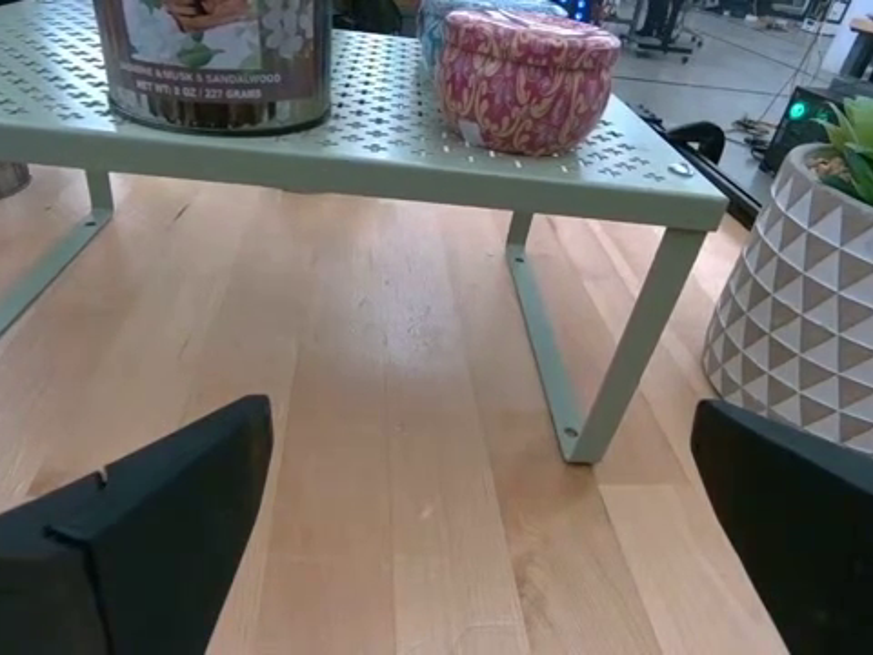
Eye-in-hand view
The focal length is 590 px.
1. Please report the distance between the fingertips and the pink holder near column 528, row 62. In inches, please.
5.0 inches
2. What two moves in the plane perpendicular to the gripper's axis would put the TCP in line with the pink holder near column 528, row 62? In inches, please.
0.7 inches to the right, 2.7 inches up
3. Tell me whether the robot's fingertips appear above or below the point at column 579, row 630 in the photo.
above
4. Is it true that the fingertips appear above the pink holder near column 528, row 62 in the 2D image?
no
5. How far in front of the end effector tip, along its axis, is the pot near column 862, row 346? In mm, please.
142 millimetres
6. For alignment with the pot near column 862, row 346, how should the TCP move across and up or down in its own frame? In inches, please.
6.9 inches to the right, 1.6 inches down
